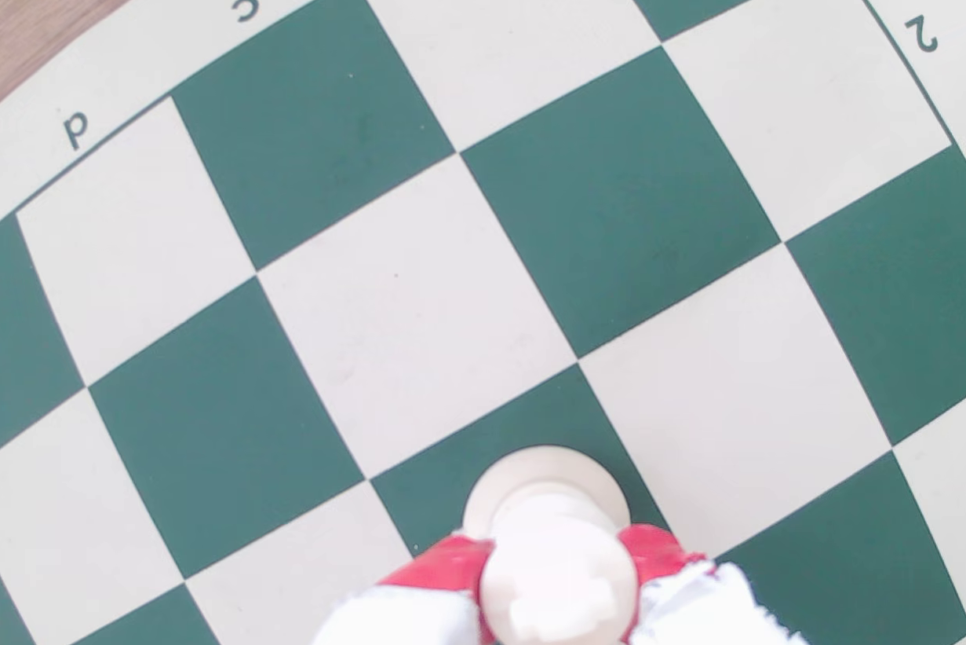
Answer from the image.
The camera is 6 inches above the table.
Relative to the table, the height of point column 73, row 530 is 0 inches.
